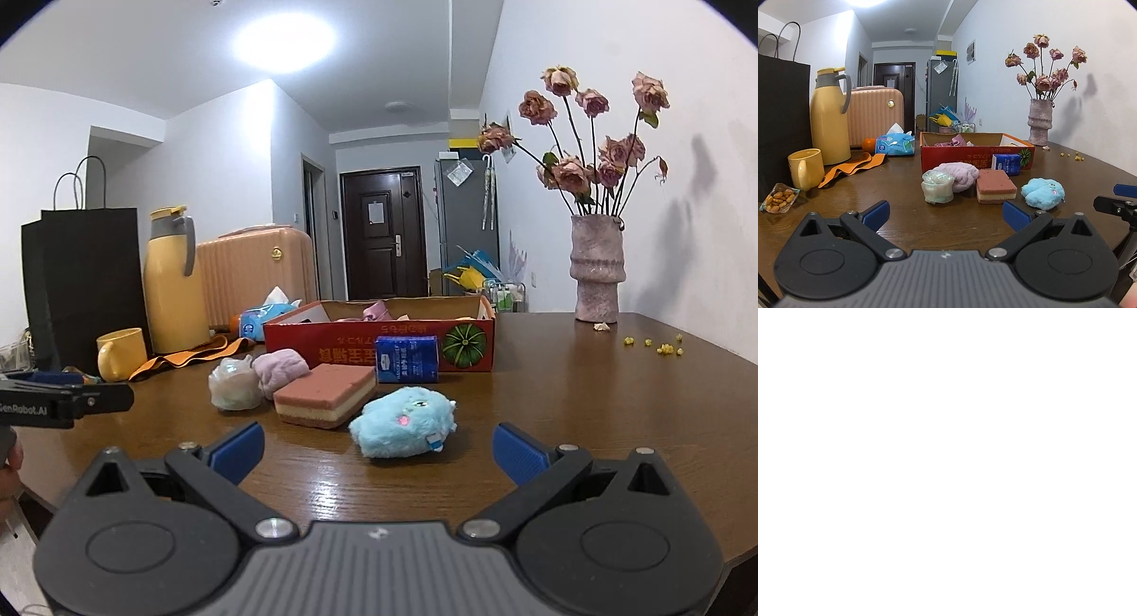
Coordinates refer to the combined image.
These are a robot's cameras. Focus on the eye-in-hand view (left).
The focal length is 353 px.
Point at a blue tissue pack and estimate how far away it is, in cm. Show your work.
Pixel: (408, 358)
Edge pixels: (376, 360), (438, 359)
Size in pixels = √((438 − 376)² + (360 − 359)²) = 62 px
Actual size ≈ 7.5 cm
Depth = focal length × actual size / size in pixels = 353 × 7.5 / 62 = 42.7 cm
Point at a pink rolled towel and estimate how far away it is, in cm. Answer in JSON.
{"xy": [282, 369], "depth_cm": 36.9}
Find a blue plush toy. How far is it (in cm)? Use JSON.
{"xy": [404, 422], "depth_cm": 26.0}
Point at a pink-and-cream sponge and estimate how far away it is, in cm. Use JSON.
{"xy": [327, 396], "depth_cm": 32.0}
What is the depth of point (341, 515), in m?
0.206
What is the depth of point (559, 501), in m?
0.066
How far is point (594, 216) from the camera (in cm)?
60.6
